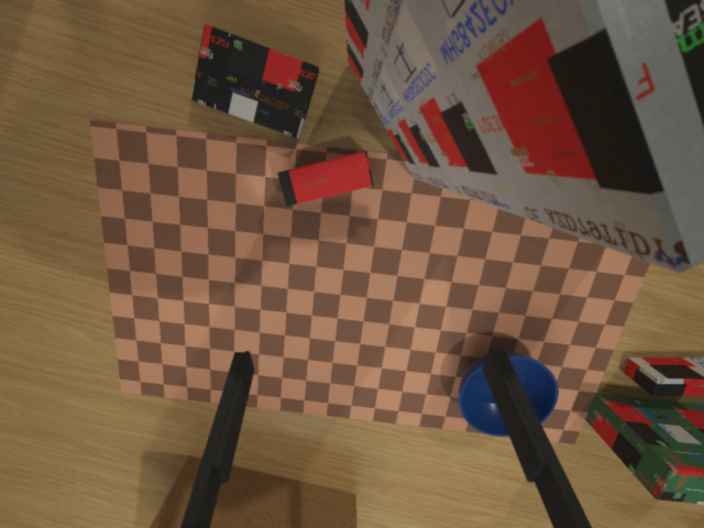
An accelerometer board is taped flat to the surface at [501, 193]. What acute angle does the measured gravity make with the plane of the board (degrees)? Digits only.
0
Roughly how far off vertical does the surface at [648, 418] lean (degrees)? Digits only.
0
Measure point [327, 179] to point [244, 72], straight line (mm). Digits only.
75
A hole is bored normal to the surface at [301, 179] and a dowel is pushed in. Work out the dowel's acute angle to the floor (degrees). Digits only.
90
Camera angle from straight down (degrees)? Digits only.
18
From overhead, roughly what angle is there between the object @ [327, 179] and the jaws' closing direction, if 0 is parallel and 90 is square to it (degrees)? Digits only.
13
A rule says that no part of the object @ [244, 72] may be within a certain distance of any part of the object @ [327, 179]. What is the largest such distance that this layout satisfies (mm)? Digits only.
16
